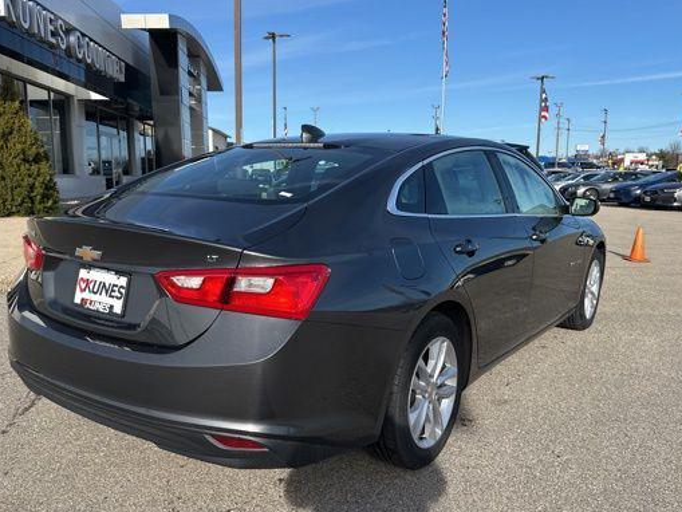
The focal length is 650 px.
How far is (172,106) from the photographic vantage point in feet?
75.1

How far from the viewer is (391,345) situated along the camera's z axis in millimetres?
2712

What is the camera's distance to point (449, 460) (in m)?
3.24

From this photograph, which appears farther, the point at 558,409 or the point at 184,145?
the point at 184,145

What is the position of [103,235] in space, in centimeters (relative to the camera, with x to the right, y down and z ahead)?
(-99, -9, 265)

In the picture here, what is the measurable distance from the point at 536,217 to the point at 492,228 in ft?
2.72

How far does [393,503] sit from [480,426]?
997 mm

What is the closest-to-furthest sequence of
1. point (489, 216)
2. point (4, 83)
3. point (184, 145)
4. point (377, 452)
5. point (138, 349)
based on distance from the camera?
point (138, 349), point (377, 452), point (489, 216), point (4, 83), point (184, 145)

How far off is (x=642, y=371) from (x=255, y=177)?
3188mm

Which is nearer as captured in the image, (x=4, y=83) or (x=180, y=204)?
(x=180, y=204)

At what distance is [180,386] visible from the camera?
2.37 meters

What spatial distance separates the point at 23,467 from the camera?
3013 mm

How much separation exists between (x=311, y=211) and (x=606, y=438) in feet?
7.04

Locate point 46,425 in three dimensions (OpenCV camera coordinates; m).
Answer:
(-1.63, 0.94, 3.46)

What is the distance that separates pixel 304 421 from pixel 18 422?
78.3 inches

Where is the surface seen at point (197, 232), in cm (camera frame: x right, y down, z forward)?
(-56, -9, 252)

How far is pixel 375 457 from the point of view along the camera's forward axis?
9.99ft

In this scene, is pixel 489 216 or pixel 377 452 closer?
pixel 377 452

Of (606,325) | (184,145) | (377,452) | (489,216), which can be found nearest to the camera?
(377,452)

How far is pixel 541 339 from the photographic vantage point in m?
5.44

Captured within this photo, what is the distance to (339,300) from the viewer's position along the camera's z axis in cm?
249

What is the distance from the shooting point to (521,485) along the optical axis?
119 inches

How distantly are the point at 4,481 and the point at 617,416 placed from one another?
3.34 m
